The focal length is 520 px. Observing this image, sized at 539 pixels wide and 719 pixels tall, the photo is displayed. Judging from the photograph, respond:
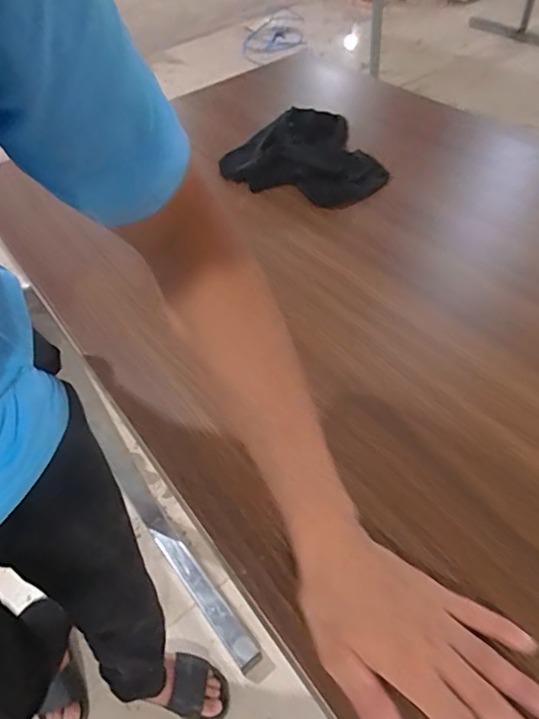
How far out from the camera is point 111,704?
3.504 feet

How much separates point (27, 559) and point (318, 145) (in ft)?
2.30

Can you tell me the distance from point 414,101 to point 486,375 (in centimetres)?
63.3

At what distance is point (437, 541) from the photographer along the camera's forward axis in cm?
41.2

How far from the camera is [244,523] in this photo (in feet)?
1.41

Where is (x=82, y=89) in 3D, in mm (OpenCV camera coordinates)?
(-91, -131, 254)

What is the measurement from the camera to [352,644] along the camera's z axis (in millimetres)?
326

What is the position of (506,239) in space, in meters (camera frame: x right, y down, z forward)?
(0.297, -0.151, 0.653)

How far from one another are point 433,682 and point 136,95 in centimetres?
38.9

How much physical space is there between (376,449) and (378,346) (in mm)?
129

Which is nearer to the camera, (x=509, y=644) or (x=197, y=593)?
(x=509, y=644)

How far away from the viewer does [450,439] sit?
1.544 ft

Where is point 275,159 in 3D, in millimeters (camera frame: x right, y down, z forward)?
(10, -303, 789)

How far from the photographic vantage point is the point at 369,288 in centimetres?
60.5

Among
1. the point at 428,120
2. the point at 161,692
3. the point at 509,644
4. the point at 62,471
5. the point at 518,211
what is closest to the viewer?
the point at 509,644

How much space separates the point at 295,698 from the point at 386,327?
87.4 cm

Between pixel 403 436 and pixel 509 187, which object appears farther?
pixel 509 187

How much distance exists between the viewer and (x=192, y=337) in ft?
1.26

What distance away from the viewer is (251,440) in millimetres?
370

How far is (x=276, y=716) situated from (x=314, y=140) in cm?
108.1

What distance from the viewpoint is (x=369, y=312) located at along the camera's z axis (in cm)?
58.4

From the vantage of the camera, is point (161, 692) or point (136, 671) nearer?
point (136, 671)

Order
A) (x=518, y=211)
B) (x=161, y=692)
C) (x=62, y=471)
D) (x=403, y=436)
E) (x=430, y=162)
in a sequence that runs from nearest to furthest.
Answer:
(x=403, y=436)
(x=62, y=471)
(x=518, y=211)
(x=430, y=162)
(x=161, y=692)
